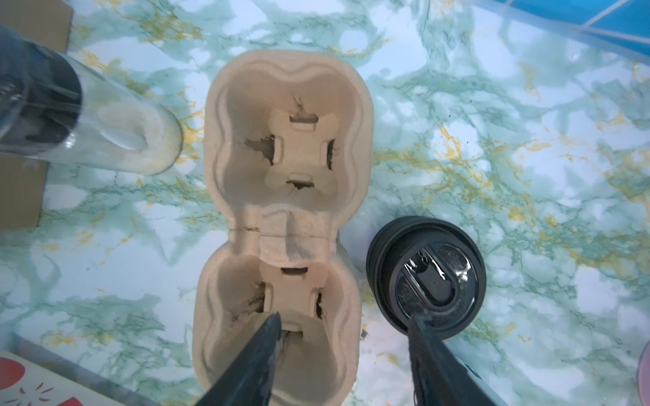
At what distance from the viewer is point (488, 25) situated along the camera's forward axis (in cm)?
22.6

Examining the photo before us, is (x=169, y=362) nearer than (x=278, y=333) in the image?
No

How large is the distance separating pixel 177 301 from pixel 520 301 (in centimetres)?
32.8

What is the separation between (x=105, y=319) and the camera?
8.44 inches

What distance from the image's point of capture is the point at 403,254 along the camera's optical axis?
0.162 m

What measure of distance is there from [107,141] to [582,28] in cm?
44.8

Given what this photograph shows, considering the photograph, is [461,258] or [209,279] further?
[461,258]

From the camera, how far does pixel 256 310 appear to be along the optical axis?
0.183 m

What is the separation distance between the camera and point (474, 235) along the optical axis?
0.220 metres

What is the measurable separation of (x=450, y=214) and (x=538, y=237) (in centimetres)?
8.8

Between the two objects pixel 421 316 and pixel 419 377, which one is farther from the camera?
pixel 421 316

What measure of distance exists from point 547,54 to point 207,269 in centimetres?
34.9

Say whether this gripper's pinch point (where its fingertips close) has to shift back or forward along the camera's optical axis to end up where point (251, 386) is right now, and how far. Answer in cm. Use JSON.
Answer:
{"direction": "back", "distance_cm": 3.0}

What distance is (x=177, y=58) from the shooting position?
0.728ft

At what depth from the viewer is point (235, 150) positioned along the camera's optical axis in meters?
0.152

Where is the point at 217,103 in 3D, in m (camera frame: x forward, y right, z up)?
(0.141, -0.079, 0.055)

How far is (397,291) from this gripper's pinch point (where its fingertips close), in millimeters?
83

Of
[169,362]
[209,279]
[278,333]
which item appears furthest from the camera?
[169,362]

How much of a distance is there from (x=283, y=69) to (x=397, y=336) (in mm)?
228

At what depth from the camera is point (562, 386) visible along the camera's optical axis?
8.52 inches

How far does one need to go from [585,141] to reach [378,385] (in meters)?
0.300

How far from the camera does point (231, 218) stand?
143 mm

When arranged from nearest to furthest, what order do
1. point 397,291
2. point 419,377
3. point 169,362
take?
point 419,377, point 397,291, point 169,362

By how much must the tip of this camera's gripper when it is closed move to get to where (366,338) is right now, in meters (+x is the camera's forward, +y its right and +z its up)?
(0.121, 0.023, -0.076)

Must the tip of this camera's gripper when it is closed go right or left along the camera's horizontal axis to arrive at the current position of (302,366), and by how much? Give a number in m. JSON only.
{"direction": "left", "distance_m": 0.028}

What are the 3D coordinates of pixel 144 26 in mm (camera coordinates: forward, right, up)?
(222, -196, 156)

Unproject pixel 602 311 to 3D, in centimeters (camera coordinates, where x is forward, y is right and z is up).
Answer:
(21.9, 25.1, -10.5)
